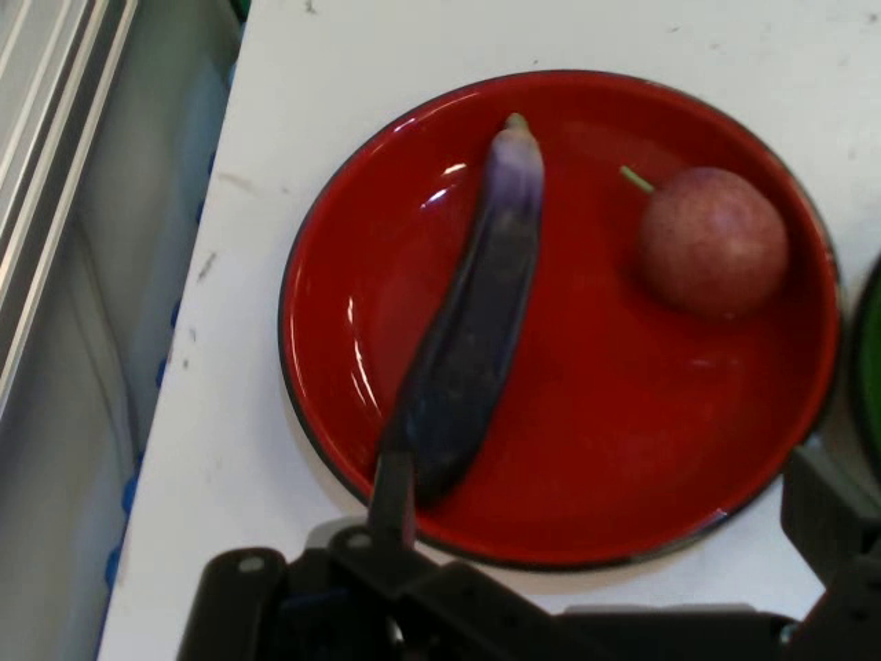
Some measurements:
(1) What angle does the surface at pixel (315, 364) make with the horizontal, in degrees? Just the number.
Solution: 62
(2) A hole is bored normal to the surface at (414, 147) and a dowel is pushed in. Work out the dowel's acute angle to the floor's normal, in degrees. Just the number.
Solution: 65
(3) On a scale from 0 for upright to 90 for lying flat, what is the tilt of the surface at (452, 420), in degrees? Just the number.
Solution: 67
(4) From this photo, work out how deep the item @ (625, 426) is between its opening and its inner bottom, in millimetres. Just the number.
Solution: 35
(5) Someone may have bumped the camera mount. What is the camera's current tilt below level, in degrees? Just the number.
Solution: 63
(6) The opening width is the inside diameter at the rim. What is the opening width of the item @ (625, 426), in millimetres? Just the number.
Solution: 230
